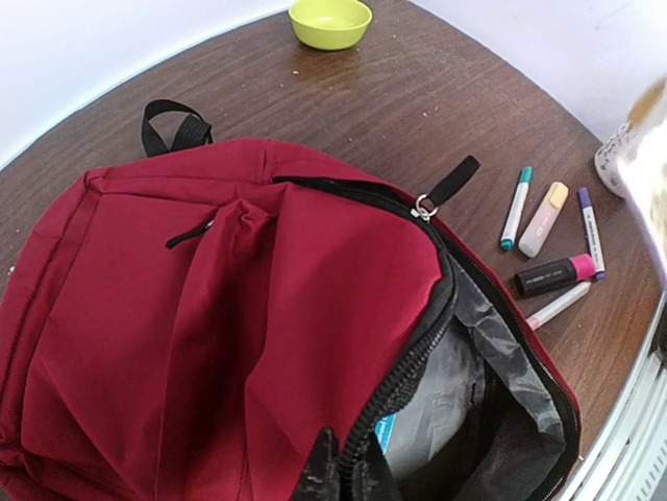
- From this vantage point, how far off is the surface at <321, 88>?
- I'd say 39.5 centimeters.
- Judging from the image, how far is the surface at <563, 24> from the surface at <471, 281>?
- approx 53.4 centimeters
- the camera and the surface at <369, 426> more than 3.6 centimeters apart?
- yes
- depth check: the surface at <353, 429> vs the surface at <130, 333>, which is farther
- The surface at <130, 333>.
